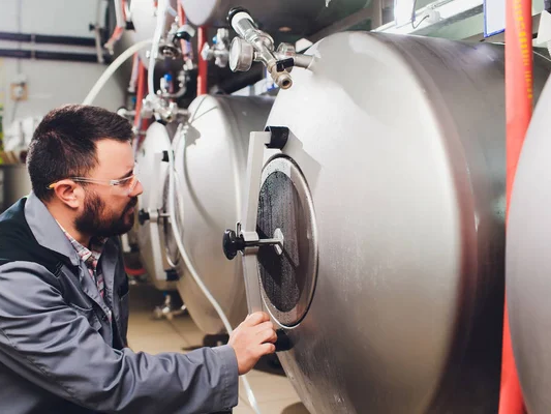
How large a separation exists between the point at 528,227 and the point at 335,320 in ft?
1.33

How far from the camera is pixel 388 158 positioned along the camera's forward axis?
85 cm

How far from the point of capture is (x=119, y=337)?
121 centimetres

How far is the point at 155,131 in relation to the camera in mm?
2383

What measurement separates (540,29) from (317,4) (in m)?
0.92

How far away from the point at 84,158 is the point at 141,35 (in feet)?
5.55

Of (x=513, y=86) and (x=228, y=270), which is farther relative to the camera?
(x=228, y=270)

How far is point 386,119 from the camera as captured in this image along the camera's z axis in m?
0.87

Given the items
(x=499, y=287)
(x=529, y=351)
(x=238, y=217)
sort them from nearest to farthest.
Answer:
(x=529, y=351) → (x=499, y=287) → (x=238, y=217)

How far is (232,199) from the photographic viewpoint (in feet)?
5.30

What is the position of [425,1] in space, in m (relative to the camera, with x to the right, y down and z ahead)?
(0.33, -0.45, 1.28)

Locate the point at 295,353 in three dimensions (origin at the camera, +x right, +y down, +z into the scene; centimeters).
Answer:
(4, 29, 115)

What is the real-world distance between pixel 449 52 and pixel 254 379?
1491 mm

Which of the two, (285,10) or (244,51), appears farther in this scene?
(285,10)

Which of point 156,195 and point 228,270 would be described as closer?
point 228,270

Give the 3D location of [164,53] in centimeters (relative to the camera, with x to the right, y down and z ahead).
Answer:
(-39, -55, 204)

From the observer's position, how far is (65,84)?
4079 mm

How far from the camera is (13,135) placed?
400 centimetres

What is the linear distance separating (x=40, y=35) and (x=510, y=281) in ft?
13.4

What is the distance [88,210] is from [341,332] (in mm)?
566

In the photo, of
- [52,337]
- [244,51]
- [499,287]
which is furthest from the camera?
[244,51]

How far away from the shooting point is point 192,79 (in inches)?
110

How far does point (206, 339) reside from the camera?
103 inches
